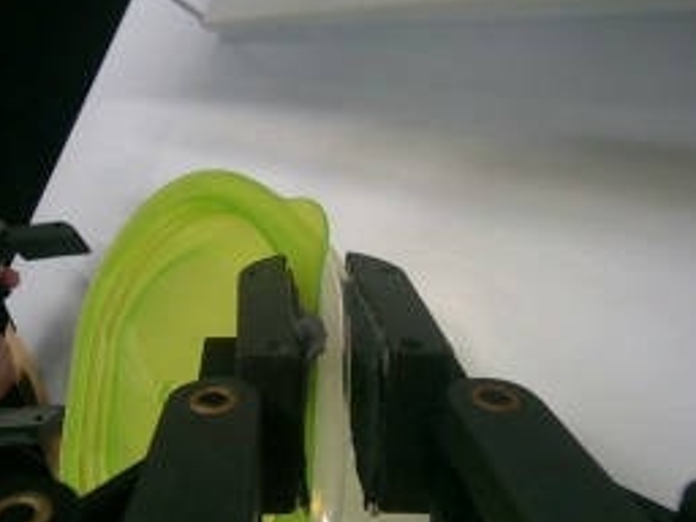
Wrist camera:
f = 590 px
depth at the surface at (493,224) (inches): 7.0
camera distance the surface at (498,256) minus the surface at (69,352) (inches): -6.7
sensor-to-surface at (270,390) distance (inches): 3.1
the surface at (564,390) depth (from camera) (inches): 5.9
